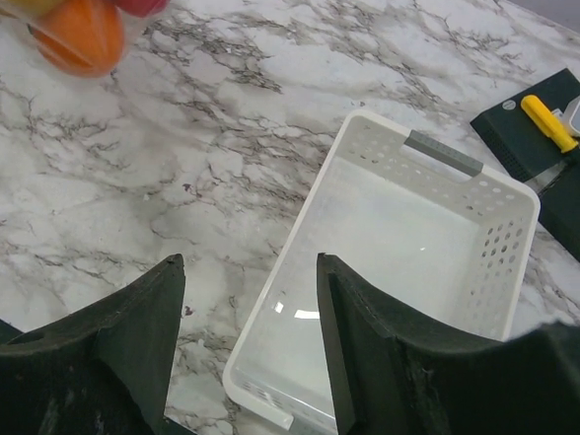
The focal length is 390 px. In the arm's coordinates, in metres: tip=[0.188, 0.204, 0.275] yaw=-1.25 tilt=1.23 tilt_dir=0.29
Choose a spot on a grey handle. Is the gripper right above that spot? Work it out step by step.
Grey handle: pixel (418, 142)
Going straight down, the gripper lands at: (241, 325)
Gap right in the image: about 0.174 m
Gap up in the image: about 0.168 m
Image right, in the arm's axes = (cos(yaw), sin(yaw)) = (cos(-1.25), sin(-1.25)) = (0.315, -0.949)
Image up, in the arm's axes = (-sin(yaw), cos(yaw)) = (0.949, 0.315)
Move = gap right * image right + gap up * image up = 0.174 * (0.315, -0.949) + 0.168 * (0.949, 0.315) = (0.214, -0.112) m
New position = tip + move = (0.188, 0.204) + (0.214, -0.112) = (0.402, 0.092) m
Length of the move = sqrt(0.214^2 + (-0.112)^2) = 0.242 m
Lined up (within 0.02 m)? 0.242 >= 0.02, so no
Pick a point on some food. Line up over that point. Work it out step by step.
Food: pixel (79, 36)
Going straight down, the gripper lands at: (241, 325)
Gap right in the image: about -0.121 m
Gap up in the image: about 0.184 m
Image right, in the arm's axes = (cos(yaw), sin(yaw)) = (cos(-1.25), sin(-1.25)) = (0.315, -0.949)
Image up, in the arm's axes = (-sin(yaw), cos(yaw)) = (0.949, 0.315)
Move = gap right * image right + gap up * image up = -0.121 * (0.315, -0.949) + 0.184 * (0.949, 0.315) = (0.137, 0.173) m
New position = tip + move = (0.188, 0.204) + (0.137, 0.173) = (0.325, 0.377) m
Length of the move = sqrt(0.137^2 + 0.173^2) = 0.221 m
Lined up before the move (within 0.02 m)? 0.221 >= 0.02, so no
